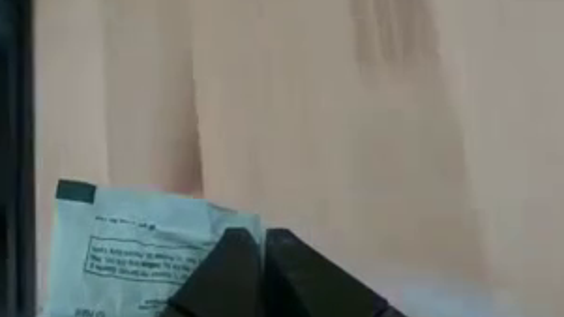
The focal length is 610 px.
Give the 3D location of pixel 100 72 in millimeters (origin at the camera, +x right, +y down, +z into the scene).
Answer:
(-83, -39, 268)

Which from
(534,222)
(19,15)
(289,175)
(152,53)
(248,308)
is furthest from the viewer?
(19,15)

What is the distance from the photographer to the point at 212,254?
0.308 feet

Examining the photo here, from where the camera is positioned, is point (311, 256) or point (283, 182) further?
point (283, 182)

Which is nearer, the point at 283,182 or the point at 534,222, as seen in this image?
the point at 534,222

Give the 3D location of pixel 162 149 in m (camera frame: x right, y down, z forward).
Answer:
(-0.050, -0.004, 0.247)

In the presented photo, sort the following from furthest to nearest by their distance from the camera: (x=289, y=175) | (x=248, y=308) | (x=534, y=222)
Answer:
(x=289, y=175) → (x=534, y=222) → (x=248, y=308)

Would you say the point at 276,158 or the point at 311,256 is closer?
the point at 311,256

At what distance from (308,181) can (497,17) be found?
80 millimetres

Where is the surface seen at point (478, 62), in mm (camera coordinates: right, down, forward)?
(61, -30, 203)

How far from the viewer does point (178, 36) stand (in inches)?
9.98

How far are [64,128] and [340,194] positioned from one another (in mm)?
136

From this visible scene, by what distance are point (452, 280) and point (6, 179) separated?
0.20 m

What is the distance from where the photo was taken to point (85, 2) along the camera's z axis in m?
0.28

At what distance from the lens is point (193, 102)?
245mm

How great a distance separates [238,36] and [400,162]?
82 millimetres

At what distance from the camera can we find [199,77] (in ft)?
0.81

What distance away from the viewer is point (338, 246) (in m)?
0.21

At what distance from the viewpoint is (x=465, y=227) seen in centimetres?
19.5

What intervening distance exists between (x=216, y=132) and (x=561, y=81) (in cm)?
11.8

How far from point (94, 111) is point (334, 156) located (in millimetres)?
116

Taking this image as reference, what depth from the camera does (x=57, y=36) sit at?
284mm

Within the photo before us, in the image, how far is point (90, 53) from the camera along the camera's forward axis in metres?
0.27
